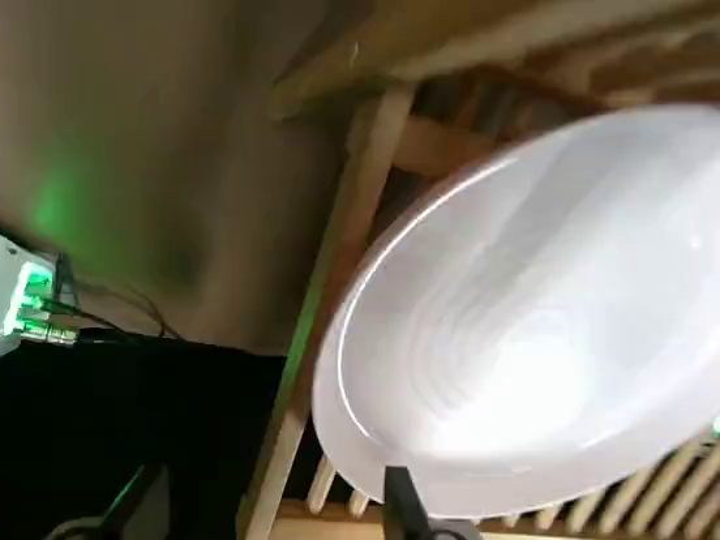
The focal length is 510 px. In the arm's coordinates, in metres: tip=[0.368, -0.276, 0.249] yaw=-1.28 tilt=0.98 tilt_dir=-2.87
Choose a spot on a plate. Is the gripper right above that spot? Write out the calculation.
Plate: at (521, 348)
Spot straight below the gripper: (301, 94)
Error right in the image ≈ 0.094 m
Error up in the image ≈ -0.030 m
Image right, in the arm's axes = (cos(yaw), sin(yaw)) = (cos(-1.28), sin(-1.28)) = (0.287, -0.958)
Image up, in the arm's axes = (-sin(yaw), cos(yaw)) = (0.958, 0.287)
Move = error right · image right + error up · image up = 0.094 · (0.287, -0.958) + (-0.030) · (0.958, 0.287) = (-0.002, -0.099) m
New position = tip + move = (0.368, -0.276) + (-0.002, -0.099) = (0.366, -0.375) m
Distance to move = √((-0.002)² + (-0.099)²) = 0.099 m
Lined up (within 0.02 m)? 0.099 ≥ 0.02, so no
